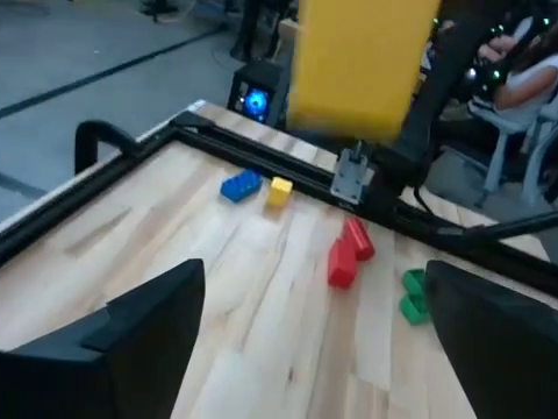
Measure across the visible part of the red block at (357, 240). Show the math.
Actual span ≈ 7.0 cm
Endpoints: (346, 218), (367, 260)
Span in the image = √((367 − 346)² + (260 − 218)²) = 47 px
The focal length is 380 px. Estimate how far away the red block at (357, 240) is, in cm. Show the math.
Distance = focal length × actual span / span in the image = 380 × 7.0 / 47 = 56.6 cm
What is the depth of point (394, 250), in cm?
58.6
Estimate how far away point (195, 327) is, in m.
0.098
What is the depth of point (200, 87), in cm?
299.3
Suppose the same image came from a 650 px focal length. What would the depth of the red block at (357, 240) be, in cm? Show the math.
Distance = focal length × actual span / span in the image = 650 × 7.0 / 47 = 96.8 cm
